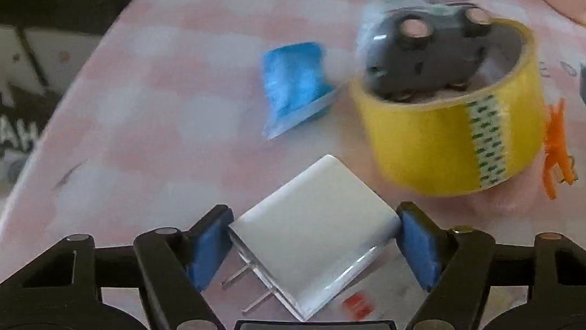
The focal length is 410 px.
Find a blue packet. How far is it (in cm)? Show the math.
Position in the image: (294, 80)
Edge pixels: (264, 95), (327, 79)
Size in pixels = √((327 - 264)² + (95 - 79)²) = 65 px
True size ≈ 3.3 cm
Depth = focal length × true size / size in pixels = 410 × 3.3 / 65 = 20.8 cm
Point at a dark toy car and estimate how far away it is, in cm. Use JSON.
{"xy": [429, 55], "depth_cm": 15.2}
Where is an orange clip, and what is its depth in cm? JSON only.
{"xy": [557, 152], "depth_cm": 17.4}
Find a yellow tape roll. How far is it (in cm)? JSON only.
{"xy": [452, 130], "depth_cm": 13.8}
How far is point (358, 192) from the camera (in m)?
0.137
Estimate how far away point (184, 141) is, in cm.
19.4
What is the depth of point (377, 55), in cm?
15.9
